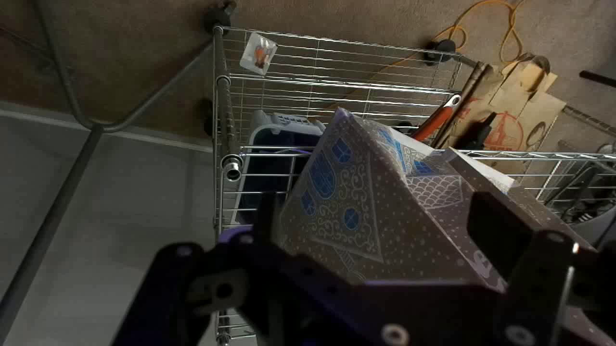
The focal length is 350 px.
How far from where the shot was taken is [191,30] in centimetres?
126.8

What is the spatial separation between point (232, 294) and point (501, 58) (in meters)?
1.929

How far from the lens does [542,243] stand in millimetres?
113

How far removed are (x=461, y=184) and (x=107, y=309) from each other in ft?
2.472

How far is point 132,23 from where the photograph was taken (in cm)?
121.5

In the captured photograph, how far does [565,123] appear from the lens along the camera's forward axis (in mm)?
2024

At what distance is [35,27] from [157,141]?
51.5cm

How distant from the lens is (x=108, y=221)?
966mm

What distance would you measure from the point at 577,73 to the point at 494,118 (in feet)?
4.584

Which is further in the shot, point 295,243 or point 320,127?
point 320,127

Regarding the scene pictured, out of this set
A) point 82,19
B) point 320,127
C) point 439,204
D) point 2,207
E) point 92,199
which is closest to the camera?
point 439,204

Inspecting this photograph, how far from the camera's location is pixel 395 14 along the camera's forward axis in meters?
1.440

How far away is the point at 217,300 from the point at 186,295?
2.4 cm

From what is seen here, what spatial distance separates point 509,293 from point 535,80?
3.262 feet

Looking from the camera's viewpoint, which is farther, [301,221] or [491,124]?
[491,124]

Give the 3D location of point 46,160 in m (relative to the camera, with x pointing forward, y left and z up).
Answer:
(1.077, 0.803, 0.040)

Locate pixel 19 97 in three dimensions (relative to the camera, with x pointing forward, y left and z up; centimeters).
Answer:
(123.1, 101.1, 26.7)

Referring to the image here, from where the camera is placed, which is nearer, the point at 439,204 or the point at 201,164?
the point at 439,204

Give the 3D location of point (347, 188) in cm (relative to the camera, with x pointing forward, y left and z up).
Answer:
(38.1, -4.0, -1.6)

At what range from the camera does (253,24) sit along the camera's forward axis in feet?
4.330

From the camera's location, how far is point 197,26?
4.154ft

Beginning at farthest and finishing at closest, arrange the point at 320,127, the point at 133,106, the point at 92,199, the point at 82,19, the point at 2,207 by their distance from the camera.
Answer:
the point at 133,106 > the point at 82,19 > the point at 92,199 > the point at 2,207 > the point at 320,127

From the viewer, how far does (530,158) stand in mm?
614
